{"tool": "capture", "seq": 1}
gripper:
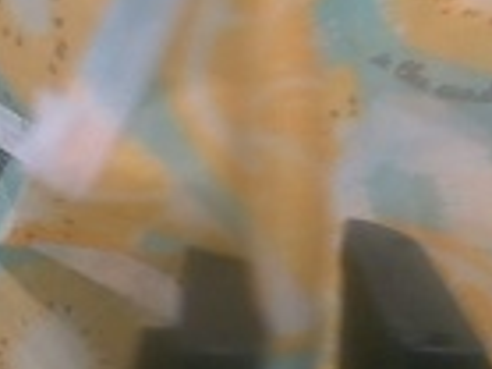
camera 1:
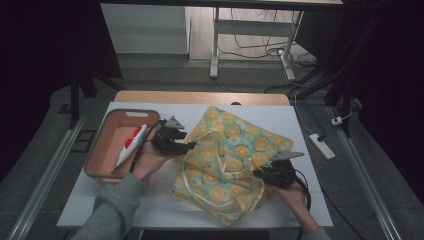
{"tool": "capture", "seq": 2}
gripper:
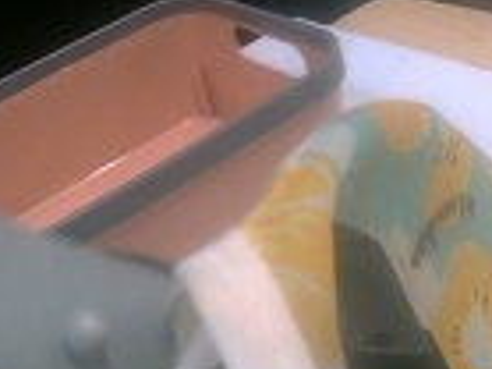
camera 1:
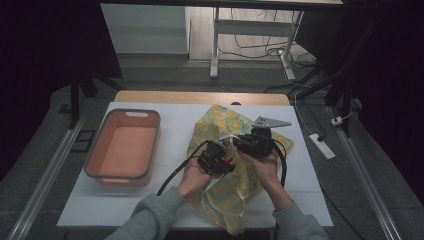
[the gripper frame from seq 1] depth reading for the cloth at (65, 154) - 14.4 centimeters
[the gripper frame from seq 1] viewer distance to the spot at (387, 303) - 8.1 centimeters
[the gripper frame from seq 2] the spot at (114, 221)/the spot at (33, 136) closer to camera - The spot at (114, 221)
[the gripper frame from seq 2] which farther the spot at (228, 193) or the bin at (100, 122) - The bin at (100, 122)
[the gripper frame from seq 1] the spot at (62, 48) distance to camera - 15.3 centimeters
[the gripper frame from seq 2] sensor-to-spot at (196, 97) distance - 56.7 centimeters
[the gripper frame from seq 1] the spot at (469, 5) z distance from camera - 18.7 centimeters
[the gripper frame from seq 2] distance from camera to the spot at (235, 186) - 36.6 centimeters
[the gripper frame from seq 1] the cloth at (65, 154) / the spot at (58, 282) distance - 2.4 centimeters
